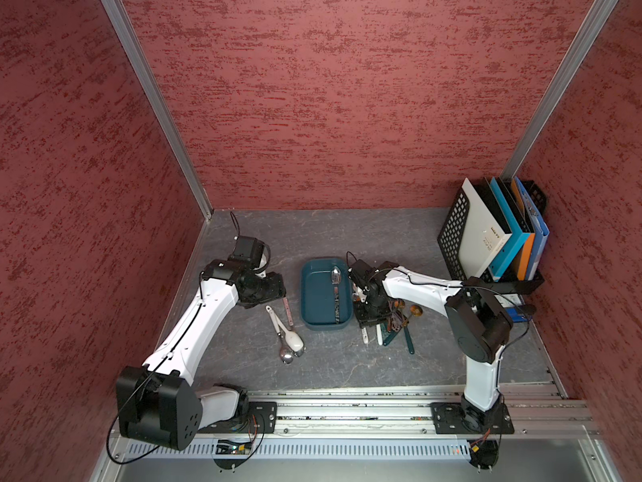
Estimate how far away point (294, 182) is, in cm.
115.1
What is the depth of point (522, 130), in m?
0.982
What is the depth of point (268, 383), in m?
0.810
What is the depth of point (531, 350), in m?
0.883
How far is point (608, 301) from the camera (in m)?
0.714
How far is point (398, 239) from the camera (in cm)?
113.9
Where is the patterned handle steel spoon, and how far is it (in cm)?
(336, 275), 100.5 cm
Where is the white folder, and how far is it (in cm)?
(483, 235), 82.9 cm
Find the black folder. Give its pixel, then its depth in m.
(482, 183), 0.889 m
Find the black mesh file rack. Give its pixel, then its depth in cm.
(540, 198), 92.7 cm
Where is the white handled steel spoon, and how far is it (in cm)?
(286, 356), 85.8 cm
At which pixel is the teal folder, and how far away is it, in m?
(518, 239), 0.778 m
